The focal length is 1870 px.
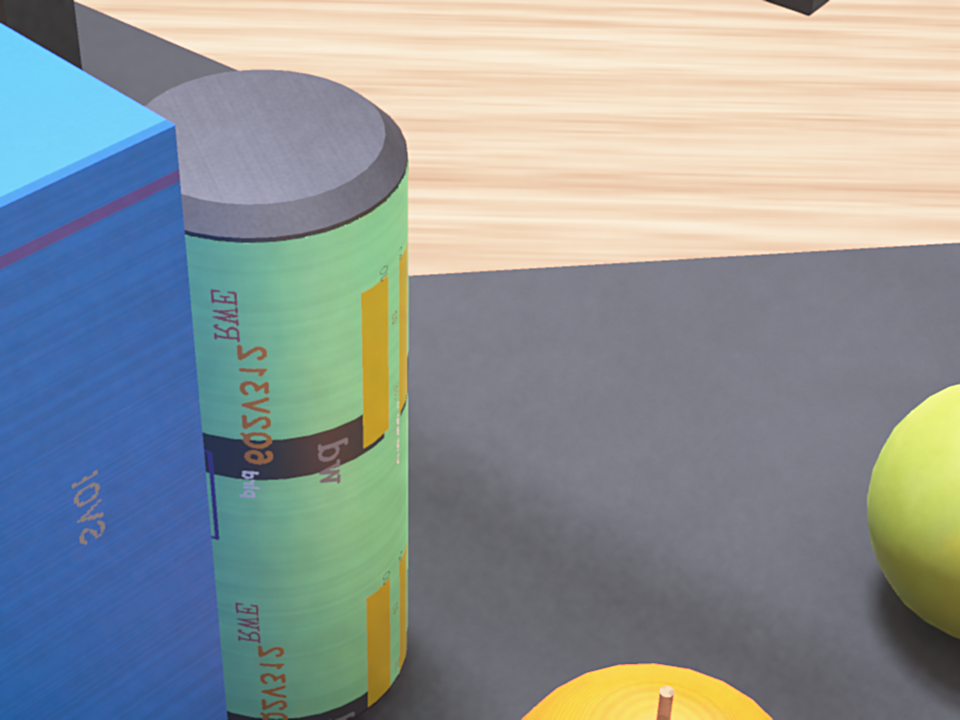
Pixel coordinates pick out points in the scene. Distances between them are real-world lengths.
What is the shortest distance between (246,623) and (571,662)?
0.266ft

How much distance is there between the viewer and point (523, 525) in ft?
1.462

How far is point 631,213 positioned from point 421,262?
0.221 ft

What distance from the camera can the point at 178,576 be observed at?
282 millimetres

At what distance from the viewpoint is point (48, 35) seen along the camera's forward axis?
0.535 m

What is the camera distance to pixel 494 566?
1.426ft

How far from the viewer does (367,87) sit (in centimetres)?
60.7

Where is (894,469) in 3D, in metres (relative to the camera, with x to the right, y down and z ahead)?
(0.090, 0.024, 0.403)

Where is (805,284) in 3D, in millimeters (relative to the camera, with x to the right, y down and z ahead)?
(92, -21, 526)

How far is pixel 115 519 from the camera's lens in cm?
26.5

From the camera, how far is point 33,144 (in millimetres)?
232

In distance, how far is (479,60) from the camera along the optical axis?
0.623m

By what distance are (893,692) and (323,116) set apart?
7.15 inches

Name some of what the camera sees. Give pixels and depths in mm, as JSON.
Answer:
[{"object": "can", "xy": [300, 382], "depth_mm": 330}]

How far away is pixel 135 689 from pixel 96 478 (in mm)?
45

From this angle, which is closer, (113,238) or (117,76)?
(113,238)

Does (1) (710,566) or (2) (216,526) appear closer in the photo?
(2) (216,526)

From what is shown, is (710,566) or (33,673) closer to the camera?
(33,673)
